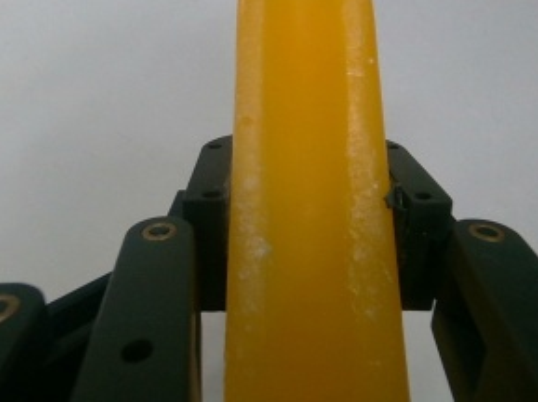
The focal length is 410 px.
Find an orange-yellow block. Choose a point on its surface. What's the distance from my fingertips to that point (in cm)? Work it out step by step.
Where the fingertips would meet: at (291, 161), depth: about 10.8 cm
Orange-yellow block: at (315, 348), depth: about 7.0 cm
Ahead = object depth - fingertip depth = 7.0 - 10.8 = -3.8 cm
Right of the fingertips: about 0.3 cm
Down from the fingertips: about 3.4 cm
Distance = sqrt(ahead^2 + right^2 + down^2) = sqrt((-3.8)^2 + 0.3^2 + 3.4^2) = 5.1 cm
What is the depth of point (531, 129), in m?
0.21
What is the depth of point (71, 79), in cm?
19.7
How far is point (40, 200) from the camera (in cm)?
17.8
